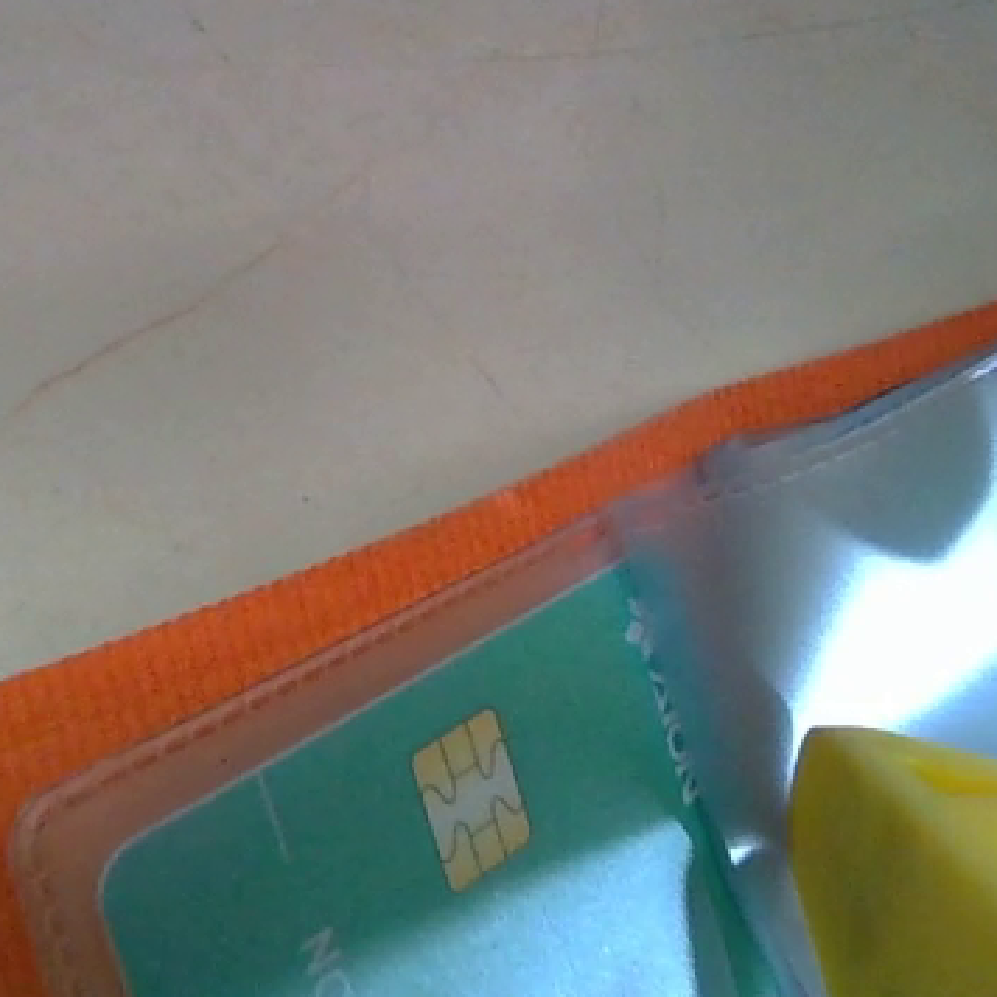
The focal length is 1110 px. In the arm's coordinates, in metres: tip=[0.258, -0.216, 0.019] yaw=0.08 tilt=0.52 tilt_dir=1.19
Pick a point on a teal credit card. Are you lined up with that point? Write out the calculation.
Teal credit card: pixel (457, 869)
Where the gripper would land: (392, 786)
Gap right in the picture ≈ 0.003 m
Gap up in the picture ≈ -0.003 m
Picture right, in the arm's axes = (cos(yaw), sin(yaw)) = (cos(0.08), sin(0.08)) = (0.997, 0.080)
Picture up, in the arm's axes = (-sin(yaw), cos(yaw)) = (-0.080, 0.997)
Move = gap right · picture right + gap up · picture up = 0.003 · (0.997, 0.080) + (-0.003) · (-0.080, 0.997) = (0.003, -0.003) m
New position = tip + move = (0.258, -0.216) + (0.003, -0.003) = (0.261, -0.219) m
Distance to move = √(0.003² + (-0.003)²) = 0.004 m
Lined up (within 0.02 m)? 0.004 < 0.02, so yes
